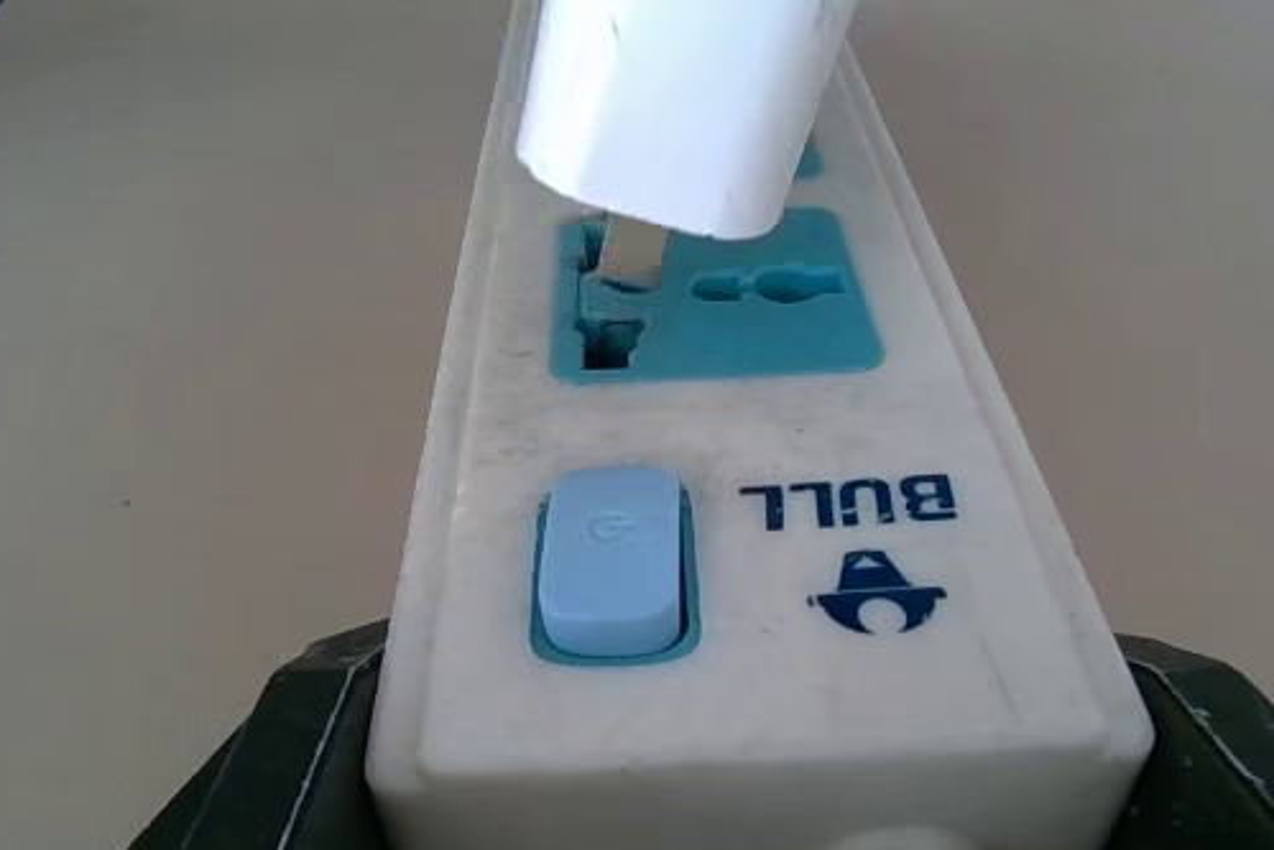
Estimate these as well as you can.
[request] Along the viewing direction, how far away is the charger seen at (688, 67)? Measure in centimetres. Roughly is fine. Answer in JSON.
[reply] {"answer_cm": 8}
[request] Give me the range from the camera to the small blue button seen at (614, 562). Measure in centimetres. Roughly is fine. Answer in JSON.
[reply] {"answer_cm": 8}
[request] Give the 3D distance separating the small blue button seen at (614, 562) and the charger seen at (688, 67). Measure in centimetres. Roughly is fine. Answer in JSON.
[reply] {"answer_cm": 4}
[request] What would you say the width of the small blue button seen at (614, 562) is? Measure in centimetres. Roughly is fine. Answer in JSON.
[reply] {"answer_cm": 1}
